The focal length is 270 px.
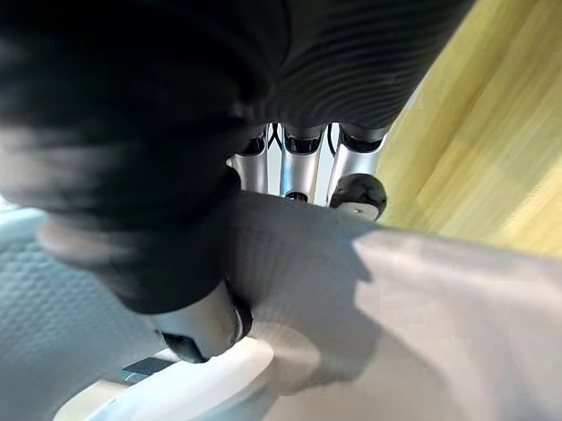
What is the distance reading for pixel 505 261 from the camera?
0.295ft

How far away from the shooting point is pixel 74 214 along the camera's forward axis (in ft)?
0.153

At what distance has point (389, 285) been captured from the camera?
0.285 feet

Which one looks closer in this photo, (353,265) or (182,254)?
(182,254)

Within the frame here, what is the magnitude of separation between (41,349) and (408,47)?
106 millimetres

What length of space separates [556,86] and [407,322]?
0.258 metres

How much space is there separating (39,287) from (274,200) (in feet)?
0.204

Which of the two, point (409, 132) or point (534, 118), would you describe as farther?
point (409, 132)

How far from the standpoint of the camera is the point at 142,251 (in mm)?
54

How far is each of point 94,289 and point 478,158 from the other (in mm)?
337

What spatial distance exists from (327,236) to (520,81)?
0.965ft

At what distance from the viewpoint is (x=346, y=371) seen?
8.9cm

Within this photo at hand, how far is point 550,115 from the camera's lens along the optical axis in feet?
0.711

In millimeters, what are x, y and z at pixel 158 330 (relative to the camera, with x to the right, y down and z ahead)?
(-33, 33, 71)

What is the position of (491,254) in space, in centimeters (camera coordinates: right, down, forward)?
(7.1, 1.5, 9.3)

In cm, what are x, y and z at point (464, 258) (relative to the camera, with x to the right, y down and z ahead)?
(6.1, 1.6, 9.2)

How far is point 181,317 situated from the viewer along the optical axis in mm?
68

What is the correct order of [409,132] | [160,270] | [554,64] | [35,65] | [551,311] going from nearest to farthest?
[35,65], [160,270], [551,311], [554,64], [409,132]

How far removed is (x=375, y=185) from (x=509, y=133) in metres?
0.218

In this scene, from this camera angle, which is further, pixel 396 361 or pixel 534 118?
pixel 534 118

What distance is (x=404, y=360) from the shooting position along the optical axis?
85 millimetres

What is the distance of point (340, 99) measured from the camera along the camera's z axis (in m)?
0.068

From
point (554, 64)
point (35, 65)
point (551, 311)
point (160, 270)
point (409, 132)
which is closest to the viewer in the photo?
point (35, 65)
